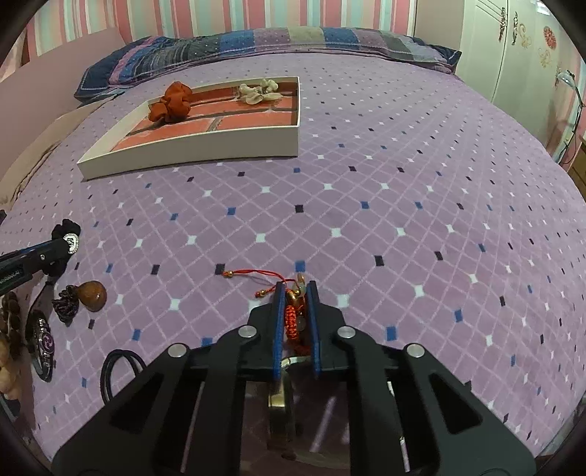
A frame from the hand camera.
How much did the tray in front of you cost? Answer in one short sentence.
I can't tell the tray's price from a photo.
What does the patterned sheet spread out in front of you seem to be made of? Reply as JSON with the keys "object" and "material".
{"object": "patterned sheet", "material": "fabric"}
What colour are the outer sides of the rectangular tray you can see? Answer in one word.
White
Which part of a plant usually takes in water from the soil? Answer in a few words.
The roots
At what distance from the camera does the spot at [280, 395] appear, in centimetres? Roughly is fine.
about 7 cm
